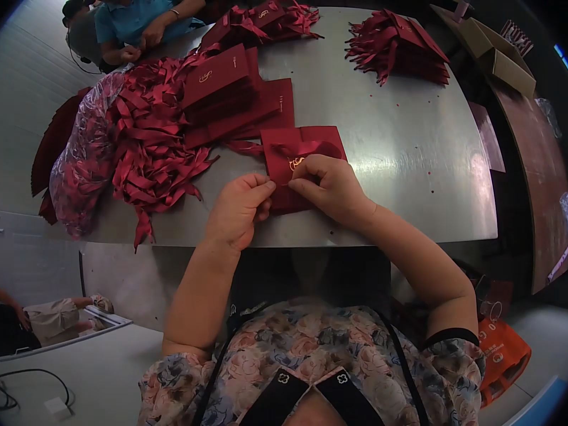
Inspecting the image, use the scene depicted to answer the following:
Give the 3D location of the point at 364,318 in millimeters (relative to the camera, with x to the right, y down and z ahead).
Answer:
(135, 171, 311)

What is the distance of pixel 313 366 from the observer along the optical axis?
0.760 ft

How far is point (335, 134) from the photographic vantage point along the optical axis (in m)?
0.36

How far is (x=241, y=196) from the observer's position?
0.28 metres

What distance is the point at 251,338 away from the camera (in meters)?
0.27

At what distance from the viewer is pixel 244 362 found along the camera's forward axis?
0.22 m

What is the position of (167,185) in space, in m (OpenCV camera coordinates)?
(-0.223, -0.055, 0.377)

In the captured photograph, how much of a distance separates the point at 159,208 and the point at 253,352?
0.994 feet

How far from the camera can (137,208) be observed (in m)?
0.38

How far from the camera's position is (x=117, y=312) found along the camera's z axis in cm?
130.0

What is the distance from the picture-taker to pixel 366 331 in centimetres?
28.2

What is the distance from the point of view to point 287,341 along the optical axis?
0.28m

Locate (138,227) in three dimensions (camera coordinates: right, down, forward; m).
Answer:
(-0.304, 0.027, 0.384)

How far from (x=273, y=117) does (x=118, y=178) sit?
342mm
